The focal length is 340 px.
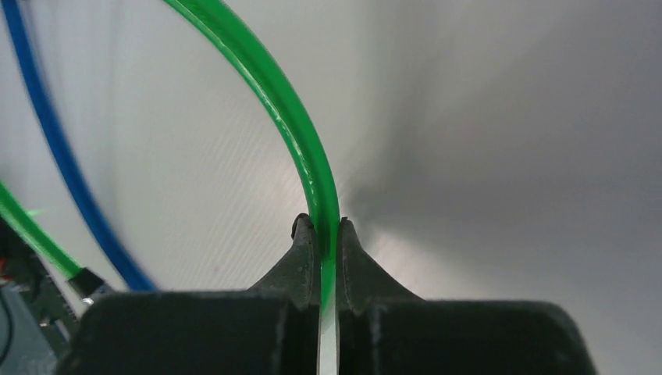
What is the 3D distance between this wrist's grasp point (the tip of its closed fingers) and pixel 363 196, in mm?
21

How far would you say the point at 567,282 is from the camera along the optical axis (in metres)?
0.121

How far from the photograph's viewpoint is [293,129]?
0.113 meters

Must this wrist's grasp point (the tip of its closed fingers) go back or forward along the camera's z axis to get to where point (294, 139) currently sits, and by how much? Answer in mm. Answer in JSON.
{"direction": "back", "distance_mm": 35}

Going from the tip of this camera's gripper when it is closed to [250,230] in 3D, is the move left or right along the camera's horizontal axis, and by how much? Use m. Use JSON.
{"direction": "left", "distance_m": 0.047}

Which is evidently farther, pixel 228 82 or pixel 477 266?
pixel 228 82

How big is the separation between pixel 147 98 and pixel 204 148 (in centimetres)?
6.0

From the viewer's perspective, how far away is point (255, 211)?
19.3 cm

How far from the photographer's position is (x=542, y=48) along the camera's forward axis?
110mm

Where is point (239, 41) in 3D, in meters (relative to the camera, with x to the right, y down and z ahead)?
(-0.029, -0.045, 0.104)

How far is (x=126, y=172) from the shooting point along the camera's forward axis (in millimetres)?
255

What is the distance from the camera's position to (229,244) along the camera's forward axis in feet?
0.695

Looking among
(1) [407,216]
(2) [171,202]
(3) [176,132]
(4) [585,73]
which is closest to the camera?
(4) [585,73]

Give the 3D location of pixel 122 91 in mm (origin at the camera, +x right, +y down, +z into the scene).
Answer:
(-148, -68, 234)

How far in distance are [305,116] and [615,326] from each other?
13.1cm

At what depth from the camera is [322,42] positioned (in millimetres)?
149

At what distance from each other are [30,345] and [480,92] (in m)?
0.660

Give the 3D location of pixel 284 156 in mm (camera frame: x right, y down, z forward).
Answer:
(-25, -16, 174)

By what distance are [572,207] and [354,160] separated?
0.085 metres

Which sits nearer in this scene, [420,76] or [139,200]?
[420,76]

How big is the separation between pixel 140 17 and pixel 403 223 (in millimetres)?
202

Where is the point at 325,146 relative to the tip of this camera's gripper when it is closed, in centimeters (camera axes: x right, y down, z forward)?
(-0.2, -3.6, 1.0)

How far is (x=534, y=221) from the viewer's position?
0.402ft

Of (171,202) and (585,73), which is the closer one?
(585,73)

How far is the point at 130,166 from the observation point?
25.0 cm

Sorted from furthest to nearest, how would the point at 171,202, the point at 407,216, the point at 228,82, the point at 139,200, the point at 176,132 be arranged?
the point at 139,200 → the point at 171,202 → the point at 176,132 → the point at 228,82 → the point at 407,216

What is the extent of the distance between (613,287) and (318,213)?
0.347 feet
